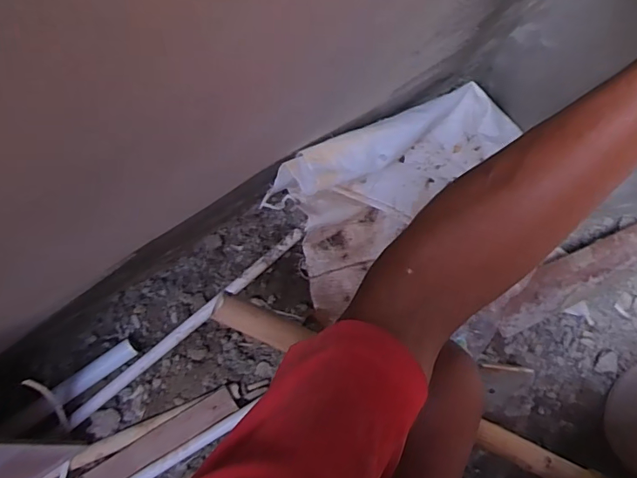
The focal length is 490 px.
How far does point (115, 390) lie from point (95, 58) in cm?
50.9

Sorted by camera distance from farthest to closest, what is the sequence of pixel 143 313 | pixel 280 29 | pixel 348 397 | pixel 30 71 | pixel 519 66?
pixel 143 313, pixel 519 66, pixel 280 29, pixel 348 397, pixel 30 71

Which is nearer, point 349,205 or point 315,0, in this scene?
point 315,0

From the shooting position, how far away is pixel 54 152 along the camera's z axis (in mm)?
243

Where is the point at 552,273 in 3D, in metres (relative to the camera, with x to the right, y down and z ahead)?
(0.351, 0.051, 0.718)

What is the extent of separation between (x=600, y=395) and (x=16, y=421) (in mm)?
794

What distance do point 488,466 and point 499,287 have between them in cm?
50.1

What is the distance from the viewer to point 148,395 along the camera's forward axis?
2.157ft

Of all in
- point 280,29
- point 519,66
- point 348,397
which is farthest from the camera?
point 519,66

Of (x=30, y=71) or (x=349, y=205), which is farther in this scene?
(x=349, y=205)

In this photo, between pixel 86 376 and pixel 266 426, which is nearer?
pixel 266 426

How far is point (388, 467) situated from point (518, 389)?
49.5 centimetres

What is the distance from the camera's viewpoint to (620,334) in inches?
28.76

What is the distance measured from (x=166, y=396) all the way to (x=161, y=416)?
0.090 feet

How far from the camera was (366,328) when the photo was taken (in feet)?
0.976

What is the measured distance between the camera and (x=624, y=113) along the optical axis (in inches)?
9.66

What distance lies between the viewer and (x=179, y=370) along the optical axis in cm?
66.3

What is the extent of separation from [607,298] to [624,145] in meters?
0.595

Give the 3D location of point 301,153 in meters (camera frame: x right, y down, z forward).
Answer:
(-0.018, -0.093, 0.530)

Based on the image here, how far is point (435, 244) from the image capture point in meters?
0.295

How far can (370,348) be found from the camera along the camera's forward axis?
28.9 cm

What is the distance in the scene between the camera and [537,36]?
0.541 m

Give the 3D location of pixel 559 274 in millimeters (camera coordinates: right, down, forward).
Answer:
(362, 53, 720)
